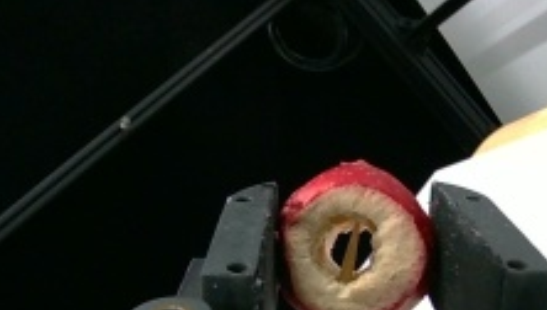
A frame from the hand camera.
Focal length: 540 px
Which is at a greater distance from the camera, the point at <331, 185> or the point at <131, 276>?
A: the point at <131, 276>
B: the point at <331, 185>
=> A: the point at <131, 276>
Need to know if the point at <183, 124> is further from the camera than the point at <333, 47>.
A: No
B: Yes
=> A: No
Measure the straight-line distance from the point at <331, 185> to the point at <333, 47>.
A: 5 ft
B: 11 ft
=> A: 5 ft
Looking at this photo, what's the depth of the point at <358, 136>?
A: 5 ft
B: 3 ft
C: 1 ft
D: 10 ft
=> A: 5 ft
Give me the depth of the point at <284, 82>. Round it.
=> 5 ft
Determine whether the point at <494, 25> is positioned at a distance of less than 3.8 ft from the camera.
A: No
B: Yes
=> A: No
